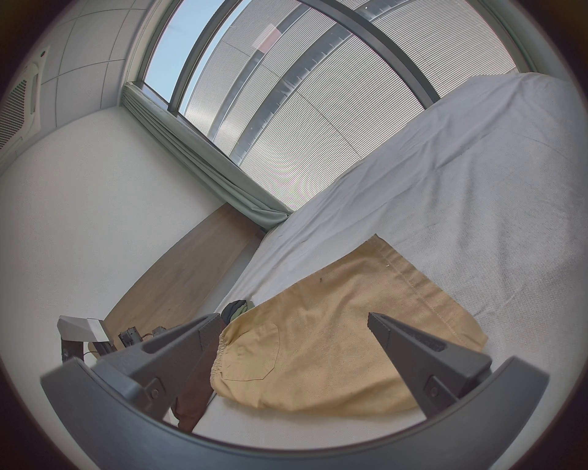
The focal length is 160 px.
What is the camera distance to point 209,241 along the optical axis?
1.093 meters

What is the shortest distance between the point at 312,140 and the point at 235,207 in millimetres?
804

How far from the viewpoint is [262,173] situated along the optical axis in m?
1.238

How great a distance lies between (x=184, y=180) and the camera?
3.896 ft

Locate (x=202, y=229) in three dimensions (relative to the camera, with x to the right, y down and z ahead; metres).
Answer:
(-0.687, -0.048, 1.106)

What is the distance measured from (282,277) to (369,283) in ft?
1.070

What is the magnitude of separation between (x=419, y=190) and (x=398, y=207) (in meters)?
0.061

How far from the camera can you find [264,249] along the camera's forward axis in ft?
3.354

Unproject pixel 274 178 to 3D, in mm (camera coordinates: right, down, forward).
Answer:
(-151, -467, 1241)

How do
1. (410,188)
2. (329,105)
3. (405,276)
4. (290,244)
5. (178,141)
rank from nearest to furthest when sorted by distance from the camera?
(405,276), (410,188), (290,244), (329,105), (178,141)

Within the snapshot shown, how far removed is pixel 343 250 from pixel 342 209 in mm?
226

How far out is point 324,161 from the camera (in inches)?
42.54

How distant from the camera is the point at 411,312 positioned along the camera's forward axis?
0.141 metres

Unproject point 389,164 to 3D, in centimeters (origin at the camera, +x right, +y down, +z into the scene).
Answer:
(34.6, -25.5, 48.6)

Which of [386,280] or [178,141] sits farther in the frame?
[178,141]

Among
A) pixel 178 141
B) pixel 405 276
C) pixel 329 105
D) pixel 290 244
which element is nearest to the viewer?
pixel 405 276

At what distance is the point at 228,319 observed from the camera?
485mm

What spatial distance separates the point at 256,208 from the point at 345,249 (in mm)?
1036

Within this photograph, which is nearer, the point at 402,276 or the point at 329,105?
the point at 402,276

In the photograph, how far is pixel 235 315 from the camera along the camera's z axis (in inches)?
18.55

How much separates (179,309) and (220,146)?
4.244 ft

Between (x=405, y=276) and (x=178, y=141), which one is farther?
(x=178, y=141)

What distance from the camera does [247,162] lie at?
1.216 metres
